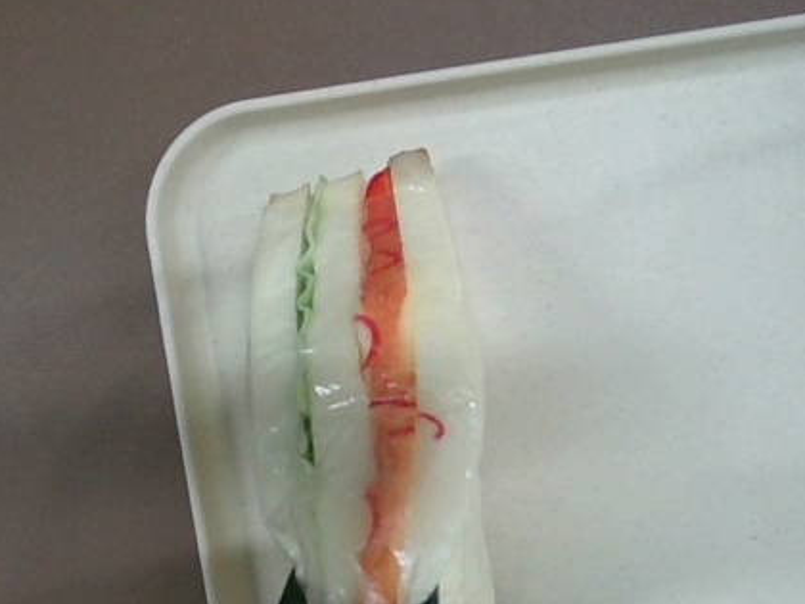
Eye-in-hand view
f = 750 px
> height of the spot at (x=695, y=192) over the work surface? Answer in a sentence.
It's 0 millimeters up.
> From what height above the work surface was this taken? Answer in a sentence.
It's 219 millimeters up.
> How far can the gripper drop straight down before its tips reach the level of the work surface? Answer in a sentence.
I'd estimate 62 millimeters.
